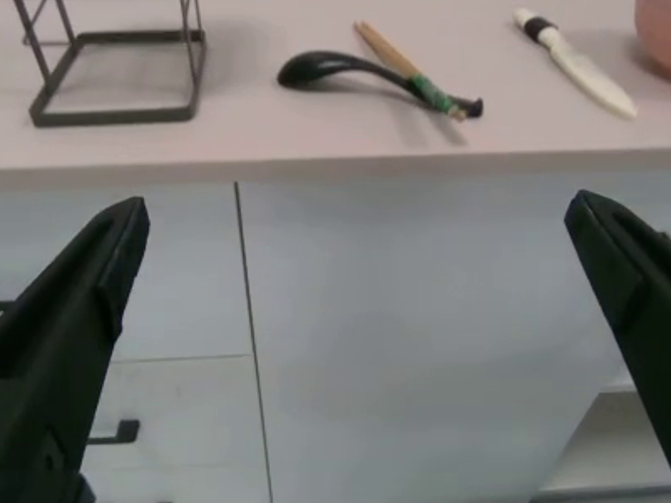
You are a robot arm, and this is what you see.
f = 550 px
What's nearer the camera in this picture, the point at (646, 361) or the point at (35, 4)? Format: JSON
Answer: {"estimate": "point at (646, 361)"}
Tell me the distance between the point at (35, 4) and the point at (509, 101). (Unit: meters) Format: JSON
Answer: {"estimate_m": 0.502}
how far apart the point at (611, 450) and the point at (273, 278)
(Unit: meters) Format: JSON
Answer: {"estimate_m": 0.717}
Report the depth difference of the point at (509, 101) with respect to the point at (81, 383). (Unit: meters) Format: JSON
Answer: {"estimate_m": 0.348}
